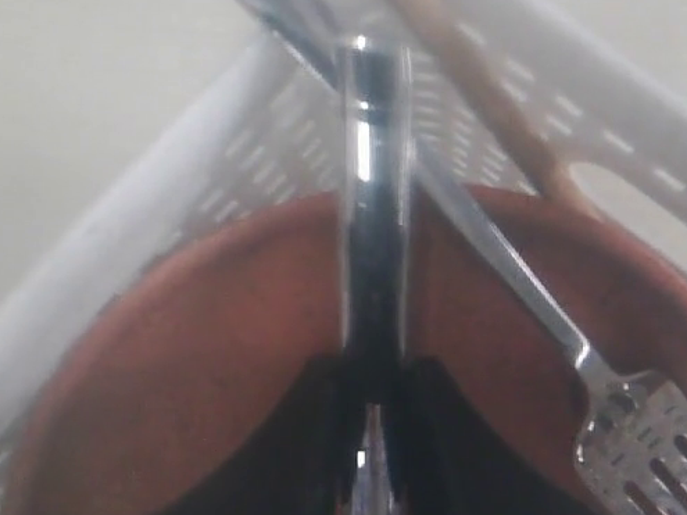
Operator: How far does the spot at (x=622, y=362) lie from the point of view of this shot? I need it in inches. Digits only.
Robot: 5
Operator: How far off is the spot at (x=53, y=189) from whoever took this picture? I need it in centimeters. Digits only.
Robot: 20
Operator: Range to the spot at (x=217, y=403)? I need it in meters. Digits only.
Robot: 0.13
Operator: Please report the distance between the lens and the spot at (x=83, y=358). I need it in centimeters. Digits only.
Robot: 12
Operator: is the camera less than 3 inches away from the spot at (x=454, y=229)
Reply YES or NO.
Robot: NO
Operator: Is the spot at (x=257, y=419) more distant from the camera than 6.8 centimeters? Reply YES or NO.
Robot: YES
